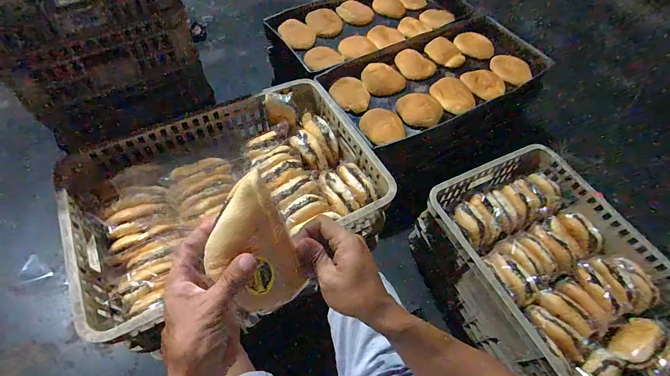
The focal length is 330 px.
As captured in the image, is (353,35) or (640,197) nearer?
(640,197)

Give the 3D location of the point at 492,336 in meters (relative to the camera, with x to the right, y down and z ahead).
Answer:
(0.377, 0.355, 0.795)

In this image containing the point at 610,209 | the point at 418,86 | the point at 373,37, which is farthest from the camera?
the point at 373,37

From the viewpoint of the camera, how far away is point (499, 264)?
83.1 centimetres

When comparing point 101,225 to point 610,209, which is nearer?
point 101,225

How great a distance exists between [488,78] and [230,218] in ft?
3.722

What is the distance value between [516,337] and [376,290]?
556mm

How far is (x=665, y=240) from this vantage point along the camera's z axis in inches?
30.49

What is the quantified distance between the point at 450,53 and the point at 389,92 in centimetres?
35.0

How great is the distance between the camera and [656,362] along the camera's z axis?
71.8 cm

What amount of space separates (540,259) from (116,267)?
0.969m

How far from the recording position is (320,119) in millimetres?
858

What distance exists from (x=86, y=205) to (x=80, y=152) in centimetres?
12.0

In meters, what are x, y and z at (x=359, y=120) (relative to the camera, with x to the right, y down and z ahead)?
(0.078, -0.212, 1.045)

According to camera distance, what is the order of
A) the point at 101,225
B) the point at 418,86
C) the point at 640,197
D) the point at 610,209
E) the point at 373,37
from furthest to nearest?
1. the point at 373,37
2. the point at 418,86
3. the point at 610,209
4. the point at 640,197
5. the point at 101,225

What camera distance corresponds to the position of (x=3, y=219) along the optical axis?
1.099 metres

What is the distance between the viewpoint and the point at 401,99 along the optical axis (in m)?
1.096

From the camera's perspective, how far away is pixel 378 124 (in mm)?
1023

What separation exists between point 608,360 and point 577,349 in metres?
0.063

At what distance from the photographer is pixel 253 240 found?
310 millimetres

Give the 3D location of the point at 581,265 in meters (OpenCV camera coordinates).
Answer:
(0.623, 0.197, 0.839)

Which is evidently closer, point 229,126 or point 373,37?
point 229,126

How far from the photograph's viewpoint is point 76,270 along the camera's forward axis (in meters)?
0.574
